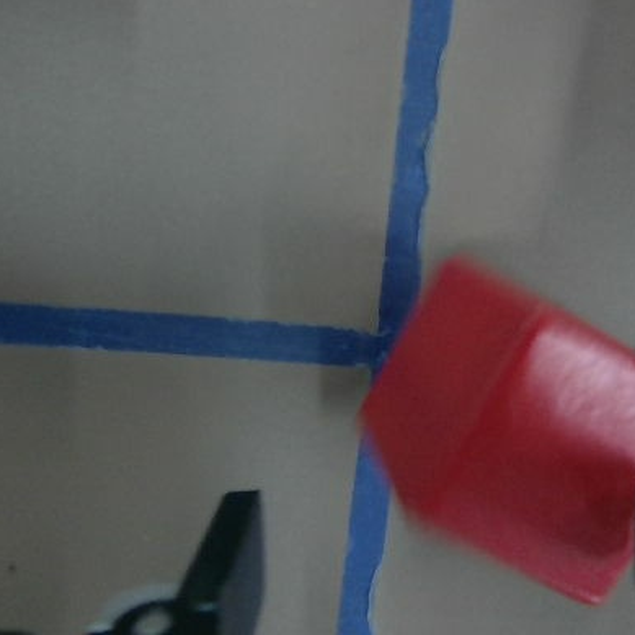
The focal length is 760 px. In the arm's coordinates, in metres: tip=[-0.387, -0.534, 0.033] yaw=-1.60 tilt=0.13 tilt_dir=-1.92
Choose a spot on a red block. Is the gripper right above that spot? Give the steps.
Red block: at (518, 426)
Spot straight below the gripper: (444, 516)
Offset right in the picture ≈ 0.011 m
Offset up in the picture ≈ 0.024 m
Picture right, in the arm's axes = (cos(yaw), sin(yaw)) = (cos(-1.60), sin(-1.60)) = (-0.029, -1.000)
Picture up, in the arm's axes = (-sin(yaw), cos(yaw)) = (1.000, -0.029)
Move = offset right · picture right + offset up · picture up = 0.011 · (-0.029, -1.000) + 0.024 · (1.000, -0.029) = (0.024, -0.012) m
New position = tip + move = (-0.387, -0.534) + (0.024, -0.012) = (-0.363, -0.546) m
Distance to move = √(0.024² + (-0.012)²) = 0.027 m
Lined up (within 0.02 m)? 0.027 ≥ 0.02, so no
